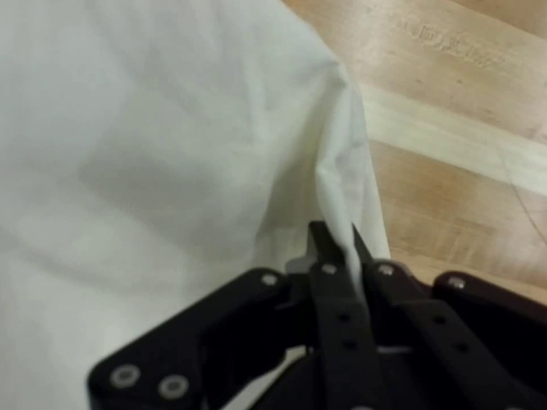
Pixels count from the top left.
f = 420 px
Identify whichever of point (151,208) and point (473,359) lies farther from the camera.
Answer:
point (151,208)
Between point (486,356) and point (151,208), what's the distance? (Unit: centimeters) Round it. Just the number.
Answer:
16
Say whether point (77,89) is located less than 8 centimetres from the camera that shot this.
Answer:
No
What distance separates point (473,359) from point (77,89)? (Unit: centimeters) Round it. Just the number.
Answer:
18
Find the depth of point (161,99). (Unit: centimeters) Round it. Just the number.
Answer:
19
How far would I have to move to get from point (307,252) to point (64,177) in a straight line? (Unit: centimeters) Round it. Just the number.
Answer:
12
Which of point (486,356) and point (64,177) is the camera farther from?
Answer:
point (64,177)
